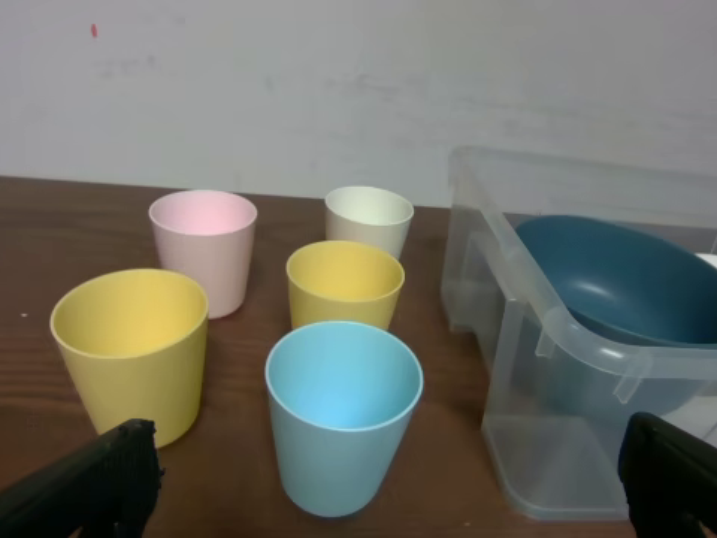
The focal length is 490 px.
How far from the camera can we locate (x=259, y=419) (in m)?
0.310

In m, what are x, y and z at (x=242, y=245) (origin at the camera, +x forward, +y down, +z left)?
(0.367, -0.017, 0.086)

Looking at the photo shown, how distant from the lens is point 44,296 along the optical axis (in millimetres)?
390

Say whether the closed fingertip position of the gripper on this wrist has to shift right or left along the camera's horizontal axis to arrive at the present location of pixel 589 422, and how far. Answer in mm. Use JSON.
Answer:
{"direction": "right", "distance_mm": 101}

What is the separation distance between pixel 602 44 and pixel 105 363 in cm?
58.6

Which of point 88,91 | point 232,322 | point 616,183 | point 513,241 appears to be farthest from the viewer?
point 88,91

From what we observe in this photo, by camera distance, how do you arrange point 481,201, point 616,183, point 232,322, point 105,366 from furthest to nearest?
point 616,183
point 232,322
point 481,201
point 105,366

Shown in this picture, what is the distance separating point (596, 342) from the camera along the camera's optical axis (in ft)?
0.616

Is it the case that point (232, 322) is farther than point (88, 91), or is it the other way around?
point (88, 91)

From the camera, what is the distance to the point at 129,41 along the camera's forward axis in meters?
0.506

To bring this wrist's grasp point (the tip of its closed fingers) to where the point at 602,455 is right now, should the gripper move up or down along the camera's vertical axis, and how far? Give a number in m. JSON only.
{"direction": "down", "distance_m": 0.057}

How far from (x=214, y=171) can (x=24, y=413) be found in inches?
13.96

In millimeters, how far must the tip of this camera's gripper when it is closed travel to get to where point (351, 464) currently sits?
139

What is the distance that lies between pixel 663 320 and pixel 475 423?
180mm

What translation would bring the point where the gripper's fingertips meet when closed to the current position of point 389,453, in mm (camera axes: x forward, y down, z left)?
(140, 56, -12)

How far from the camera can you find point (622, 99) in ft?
1.879

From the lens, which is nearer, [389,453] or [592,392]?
[592,392]

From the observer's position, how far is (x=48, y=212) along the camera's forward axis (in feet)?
1.660

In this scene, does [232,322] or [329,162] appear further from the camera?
[329,162]

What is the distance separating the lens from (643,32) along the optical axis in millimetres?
534

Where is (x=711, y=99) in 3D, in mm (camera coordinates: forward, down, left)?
(580, -212, -441)

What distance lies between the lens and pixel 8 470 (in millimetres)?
263

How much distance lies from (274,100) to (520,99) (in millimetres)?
287

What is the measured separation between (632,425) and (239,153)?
549mm

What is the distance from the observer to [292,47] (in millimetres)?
520

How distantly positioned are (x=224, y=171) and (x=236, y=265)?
0.249 m

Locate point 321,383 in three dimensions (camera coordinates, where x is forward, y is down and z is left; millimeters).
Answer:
(279, 65, 21)
